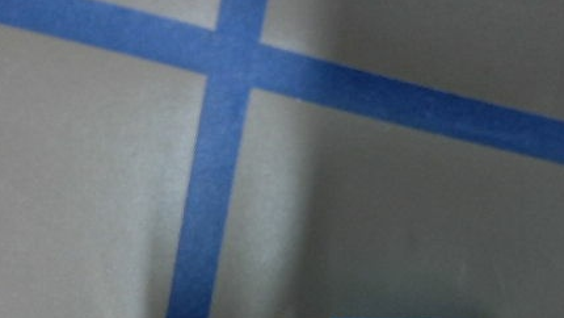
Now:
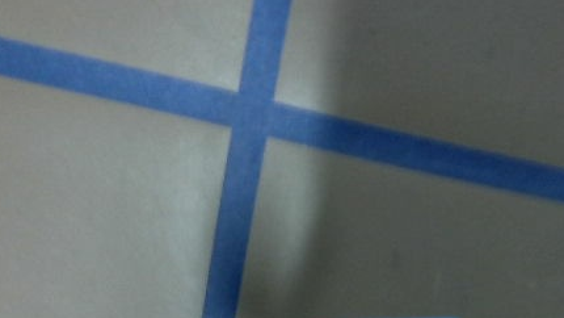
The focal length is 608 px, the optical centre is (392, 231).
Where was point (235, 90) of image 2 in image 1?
[211, 27]
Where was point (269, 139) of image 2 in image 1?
[254, 91]
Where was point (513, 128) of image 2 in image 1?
[557, 82]
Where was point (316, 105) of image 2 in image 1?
[313, 50]
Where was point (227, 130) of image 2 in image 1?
[202, 79]
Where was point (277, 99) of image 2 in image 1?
[264, 40]
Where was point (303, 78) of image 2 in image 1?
[297, 13]
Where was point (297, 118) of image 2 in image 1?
[288, 66]
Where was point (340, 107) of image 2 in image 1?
[342, 52]
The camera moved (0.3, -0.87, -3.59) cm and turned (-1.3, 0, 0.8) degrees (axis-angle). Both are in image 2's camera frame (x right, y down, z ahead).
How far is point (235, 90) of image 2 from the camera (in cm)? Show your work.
Match in image 1: (211, 27)
Lens distortion: small
Corrected for the turn = (211, 27) rotated by (1.3, 0, -0.8) degrees = (207, 14)
Parallax in y = 14 − 90 = -76 px
Pixels from centre = 14 − 231 = -217 px
Depth = (focal length × move down − pixels from centre × move ahead) ÷ parallax = (608 × (-0.87) − (-217) × (-3.59)) ÷ (-76) = (-528.96 − 779.03) ÷ (-76) = -1307.99 ÷ (-76) = 17.2 cm
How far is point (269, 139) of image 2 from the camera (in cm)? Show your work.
Match in image 1: (254, 91)
Lens distortion: small
Corrected for the turn = (254, 91) rotated by (1.3, 0, -0.8) degrees = (251, 78)
Parallax in y = 78 − 139 = -61 px
Pixels from centre = 78 − 231 = -153 px
Depth = (focal length × move down − pixels from centre × move ahead) ÷ parallax = (608 × (-0.87) − (-153) × (-3.59)) ÷ (-61) = (-528.96 − 549.27) ÷ (-61) = -1078.23 ÷ (-61) = 17.7 cm
